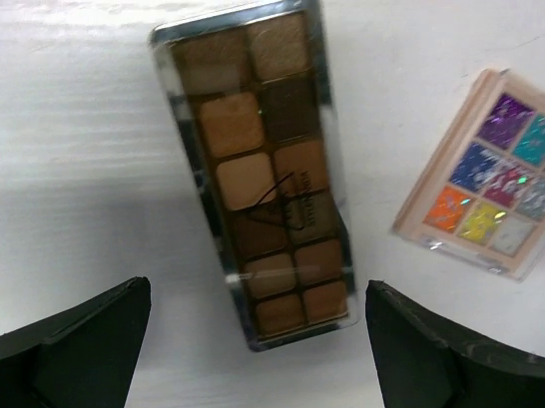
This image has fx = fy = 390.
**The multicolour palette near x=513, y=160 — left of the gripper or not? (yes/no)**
no

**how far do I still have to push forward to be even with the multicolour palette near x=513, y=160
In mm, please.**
44 millimetres

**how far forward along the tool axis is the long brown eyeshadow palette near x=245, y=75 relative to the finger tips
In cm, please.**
3.9 centimetres

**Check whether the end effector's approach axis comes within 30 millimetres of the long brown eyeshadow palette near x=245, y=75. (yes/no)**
no

